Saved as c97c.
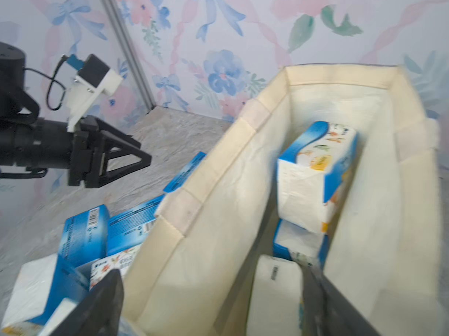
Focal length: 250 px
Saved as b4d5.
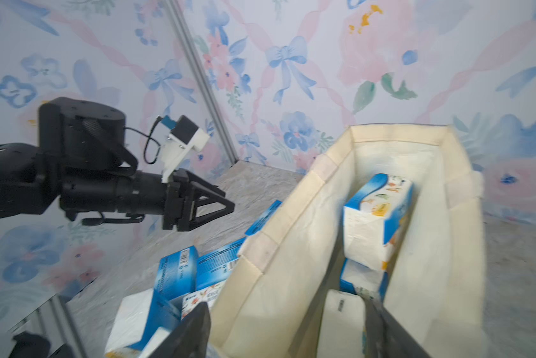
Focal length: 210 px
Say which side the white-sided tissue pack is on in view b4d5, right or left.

Right

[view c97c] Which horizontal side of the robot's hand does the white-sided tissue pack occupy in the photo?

Right

